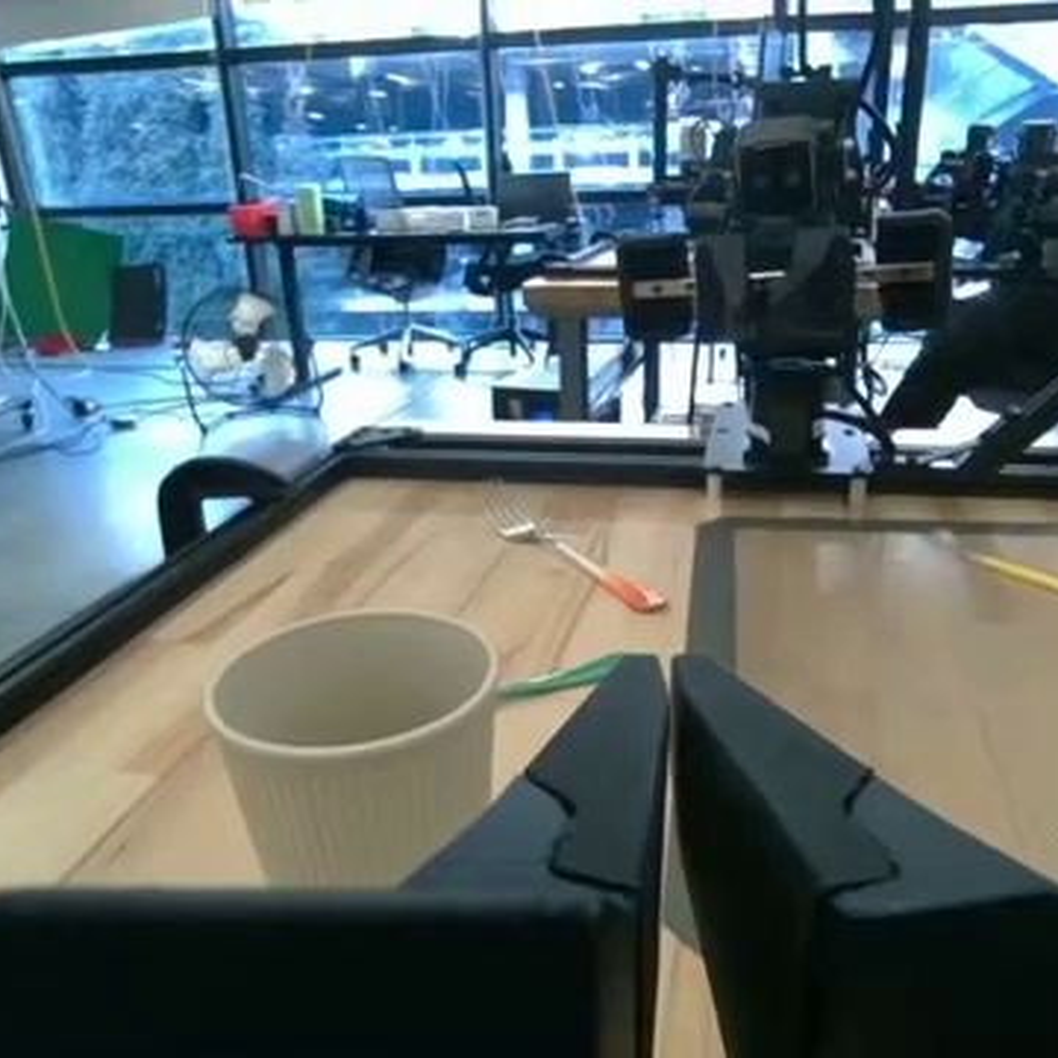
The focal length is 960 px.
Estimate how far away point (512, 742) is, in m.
0.432
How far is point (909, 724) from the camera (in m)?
0.432
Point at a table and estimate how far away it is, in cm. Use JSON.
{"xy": [298, 794], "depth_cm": 24.9}
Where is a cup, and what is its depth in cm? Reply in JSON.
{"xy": [357, 771], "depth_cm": 24.7}
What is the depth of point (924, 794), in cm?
38.4
